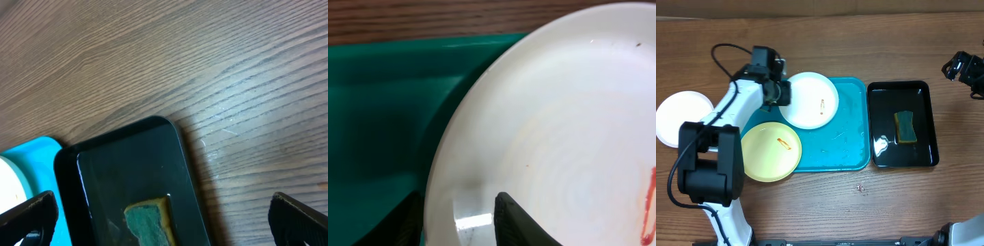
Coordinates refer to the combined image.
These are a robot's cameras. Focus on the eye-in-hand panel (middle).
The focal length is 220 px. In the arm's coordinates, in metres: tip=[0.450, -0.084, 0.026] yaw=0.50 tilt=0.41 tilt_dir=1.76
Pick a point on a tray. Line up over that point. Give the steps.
Tray: at (329, 130)
Where the gripper would land: (453, 188)
Offset right in the picture ≈ -0.063 m
Offset up in the picture ≈ 0.028 m
Picture right, in the arm's axes = (cos(yaw), sin(yaw)) = (cos(0.50), sin(0.50)) = (0.878, 0.479)
Picture up, in the arm's axes = (-sin(yaw), cos(yaw)) = (-0.479, 0.878)
Move = offset right × picture right + offset up × picture up = -0.063 × (0.878, 0.479) + 0.028 × (-0.479, 0.878) = (-0.069, -0.006) m
New position = tip + move = (0.450, -0.084) + (-0.069, -0.006) = (0.381, -0.090) m
Length of the move = √((-0.069)² + (-0.006)²) = 0.069 m
Lined up already (within 0.02 m)? 0.069 ≥ 0.02, so no
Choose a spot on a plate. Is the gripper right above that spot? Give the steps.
Plate: at (568, 130)
Where the gripper would land: (453, 188)
Offset right in the picture ≈ 0.063 m
Offset up in the picture ≈ 0.028 m
Picture right, in the arm's axes = (cos(yaw), sin(yaw)) = (cos(0.50), sin(0.50)) = (0.878, 0.479)
Picture up, in the arm's axes = (-sin(yaw), cos(yaw)) = (-0.479, 0.878)
Move = offset right × picture right + offset up × picture up = 0.063 × (0.878, 0.479) + 0.028 × (-0.479, 0.878) = (0.042, 0.055) m
New position = tip + move = (0.450, -0.084) + (0.042, 0.055) = (0.492, -0.029) m
Length of the move = √(0.042² + 0.055²) = 0.069 m
Lined up (within 0.02 m)? 0.069 ≥ 0.02, so no
